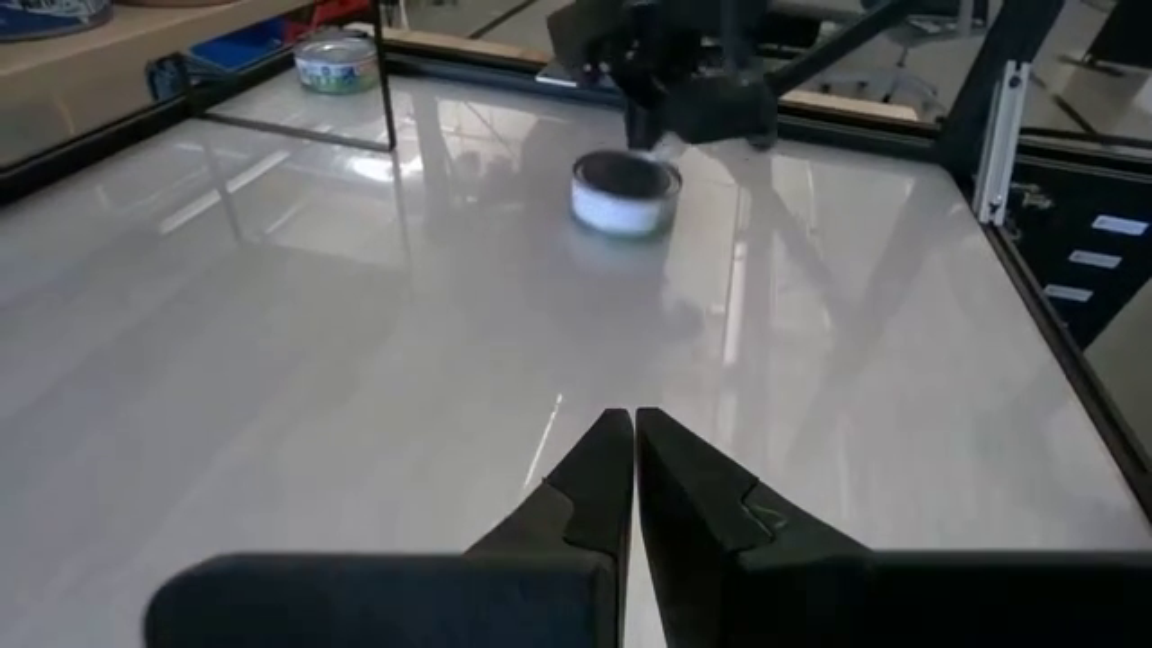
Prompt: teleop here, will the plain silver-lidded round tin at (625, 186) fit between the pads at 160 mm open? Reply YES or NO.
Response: YES.

